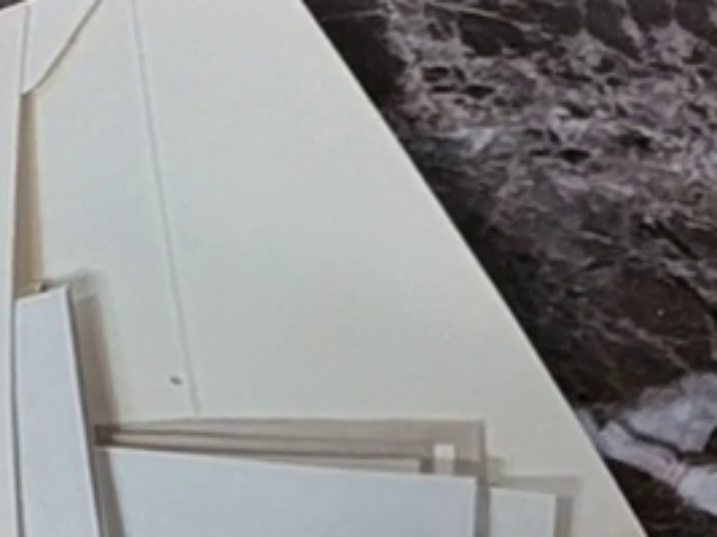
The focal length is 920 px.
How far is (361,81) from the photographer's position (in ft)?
0.366

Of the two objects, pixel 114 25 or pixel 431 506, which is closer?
pixel 431 506

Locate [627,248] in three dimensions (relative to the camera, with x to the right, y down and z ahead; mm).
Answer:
(31, -3, 102)

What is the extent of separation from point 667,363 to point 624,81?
33 mm

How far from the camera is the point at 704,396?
0.098 metres

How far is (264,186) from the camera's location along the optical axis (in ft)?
0.360

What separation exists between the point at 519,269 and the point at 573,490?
0.026 m

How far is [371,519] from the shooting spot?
9.9 centimetres

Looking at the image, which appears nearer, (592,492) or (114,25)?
(592,492)

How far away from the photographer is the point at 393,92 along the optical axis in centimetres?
11.1

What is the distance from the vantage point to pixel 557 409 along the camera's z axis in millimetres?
99

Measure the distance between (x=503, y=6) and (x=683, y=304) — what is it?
4.2 cm

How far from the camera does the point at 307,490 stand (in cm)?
10.2

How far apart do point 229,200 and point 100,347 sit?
0.024 metres

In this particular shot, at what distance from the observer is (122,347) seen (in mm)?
110

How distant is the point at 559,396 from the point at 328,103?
0.144ft

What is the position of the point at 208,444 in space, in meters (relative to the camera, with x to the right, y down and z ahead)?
(-0.018, 0.020, 0.105)

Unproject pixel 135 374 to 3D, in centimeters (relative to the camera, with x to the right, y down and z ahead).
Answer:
(-2.7, 1.3, 10.9)

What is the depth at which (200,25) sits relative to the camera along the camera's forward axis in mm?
116

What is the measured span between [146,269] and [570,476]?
56 millimetres
